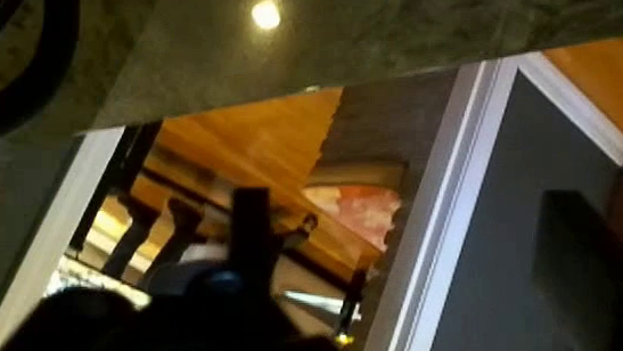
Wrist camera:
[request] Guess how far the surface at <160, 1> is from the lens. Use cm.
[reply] 69.3 centimeters.
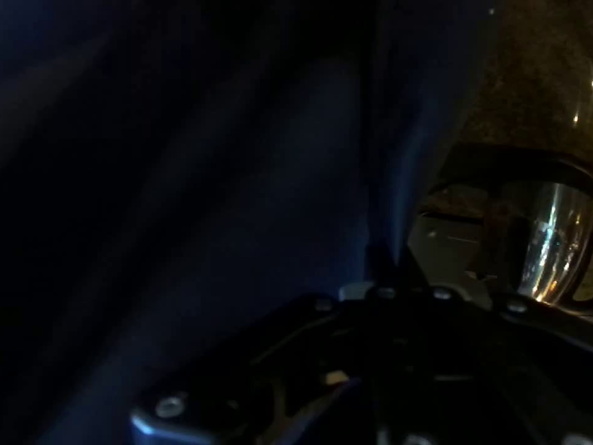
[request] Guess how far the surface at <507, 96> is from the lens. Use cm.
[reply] 58.9 centimeters.
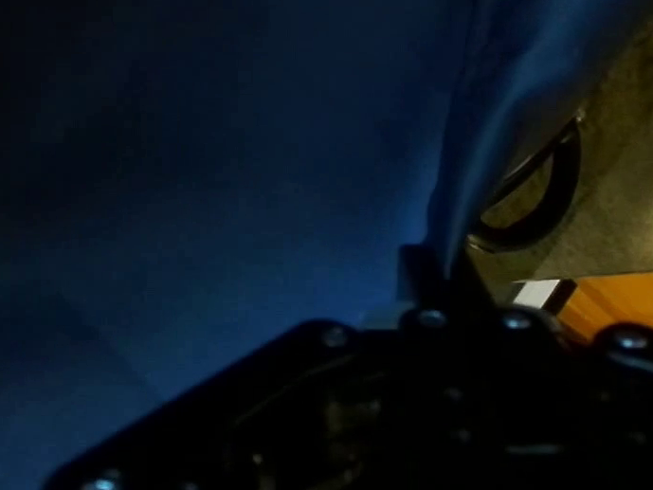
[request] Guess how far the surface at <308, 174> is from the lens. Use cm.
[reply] 21.6 centimeters.
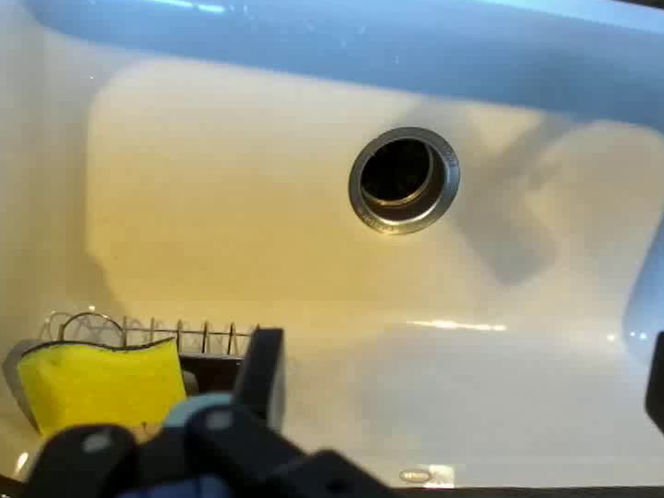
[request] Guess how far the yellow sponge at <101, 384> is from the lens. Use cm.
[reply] 53.8 centimeters.
